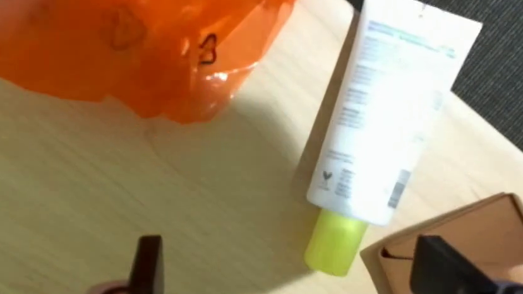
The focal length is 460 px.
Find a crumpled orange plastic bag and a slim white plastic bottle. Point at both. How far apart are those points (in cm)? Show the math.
Crumpled orange plastic bag: pixel (124, 42), depth ≈ 20.2 cm
Slim white plastic bottle: pixel (380, 124), depth ≈ 19.9 cm
Gap in the image plane ≈ 11.6 cm
Depth gap = 20.2 − 19.9 = 0.3 cm
Distance = √(gap in the image plane² + depth gap²) = √(11.6² + 0.3²) = 11.6 cm
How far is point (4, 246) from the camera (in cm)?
24.6
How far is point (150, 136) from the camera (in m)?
0.228
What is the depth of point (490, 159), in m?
0.222
